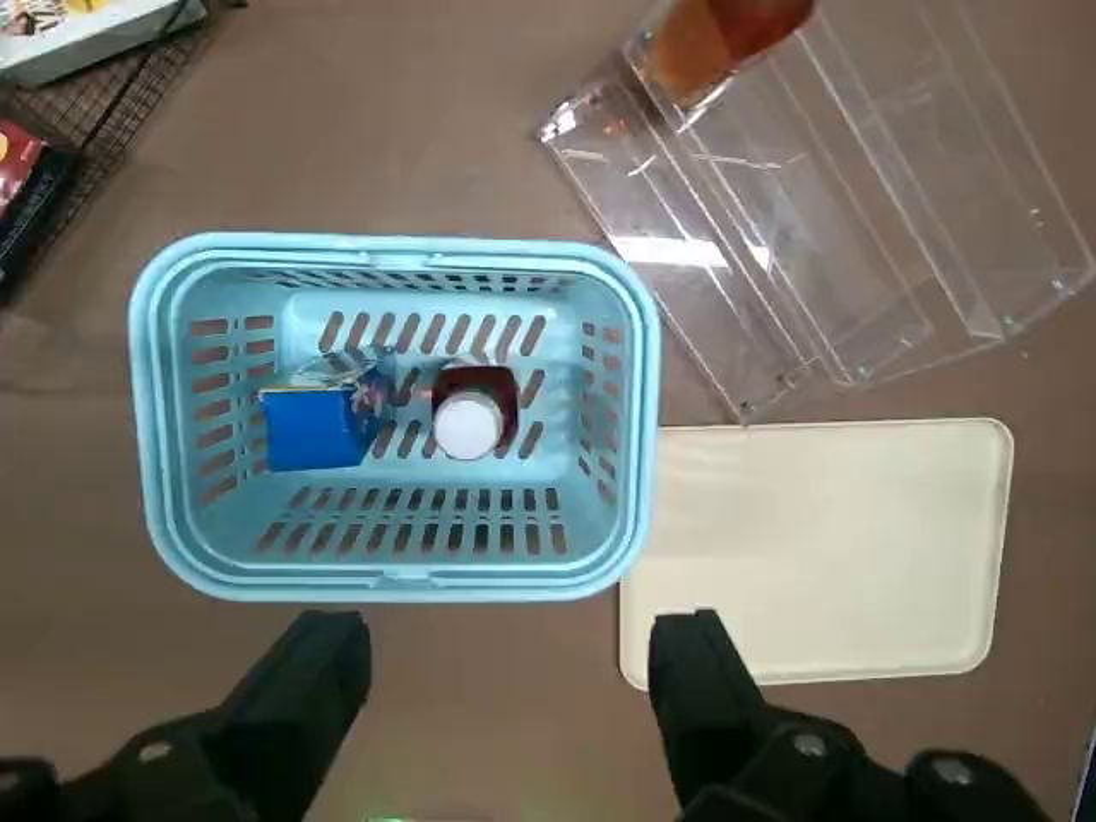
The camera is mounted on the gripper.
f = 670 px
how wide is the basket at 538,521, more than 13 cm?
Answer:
Yes.
